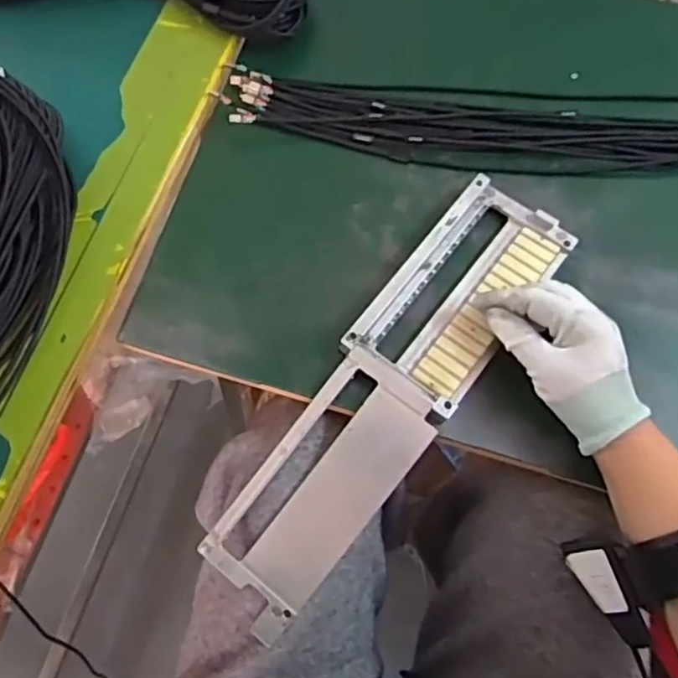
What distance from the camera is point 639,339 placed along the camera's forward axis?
56.6 centimetres

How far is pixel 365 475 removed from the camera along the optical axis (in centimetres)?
49.5

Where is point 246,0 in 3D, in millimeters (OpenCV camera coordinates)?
(-91, -323, 588)

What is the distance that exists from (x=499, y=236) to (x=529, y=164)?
80 mm

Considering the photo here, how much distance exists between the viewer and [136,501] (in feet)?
3.769

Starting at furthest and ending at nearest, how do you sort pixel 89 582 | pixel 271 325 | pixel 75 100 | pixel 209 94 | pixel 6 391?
pixel 89 582 → pixel 75 100 → pixel 209 94 → pixel 271 325 → pixel 6 391

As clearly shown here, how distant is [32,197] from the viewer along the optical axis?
47.9 cm

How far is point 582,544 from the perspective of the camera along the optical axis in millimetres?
477

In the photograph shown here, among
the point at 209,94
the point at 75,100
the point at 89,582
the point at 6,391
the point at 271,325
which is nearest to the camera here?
the point at 6,391

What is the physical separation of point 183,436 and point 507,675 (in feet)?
2.646

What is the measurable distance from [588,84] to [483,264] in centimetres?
34.6

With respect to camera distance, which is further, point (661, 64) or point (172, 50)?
point (661, 64)

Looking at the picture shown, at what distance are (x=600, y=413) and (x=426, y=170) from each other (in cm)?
25.6

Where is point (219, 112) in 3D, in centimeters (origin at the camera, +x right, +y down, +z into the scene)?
(-11.5, -21.4, 58.0)

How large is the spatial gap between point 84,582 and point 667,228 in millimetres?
1031

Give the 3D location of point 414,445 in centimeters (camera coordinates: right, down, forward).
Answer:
(5.2, 8.0, 49.6)

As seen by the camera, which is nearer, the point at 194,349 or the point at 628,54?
the point at 194,349

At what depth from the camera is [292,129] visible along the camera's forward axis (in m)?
0.590

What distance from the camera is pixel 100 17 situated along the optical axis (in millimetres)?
679

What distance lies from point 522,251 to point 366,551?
0.280m

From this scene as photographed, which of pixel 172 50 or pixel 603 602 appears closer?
pixel 603 602

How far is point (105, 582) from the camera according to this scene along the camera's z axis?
110.0 cm

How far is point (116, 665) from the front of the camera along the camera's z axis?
107.7cm
